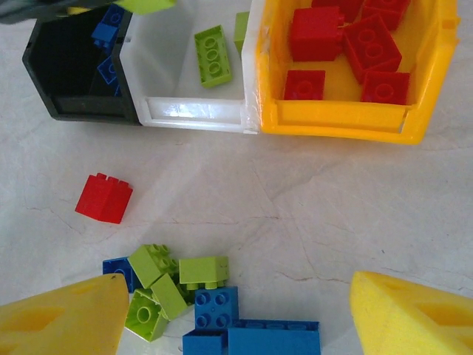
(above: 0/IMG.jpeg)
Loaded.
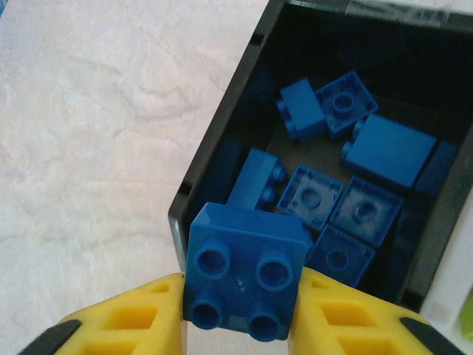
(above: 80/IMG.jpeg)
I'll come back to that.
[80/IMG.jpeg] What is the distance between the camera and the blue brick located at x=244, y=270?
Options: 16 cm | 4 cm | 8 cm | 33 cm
8 cm
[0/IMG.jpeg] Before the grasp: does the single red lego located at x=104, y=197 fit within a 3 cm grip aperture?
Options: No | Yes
No
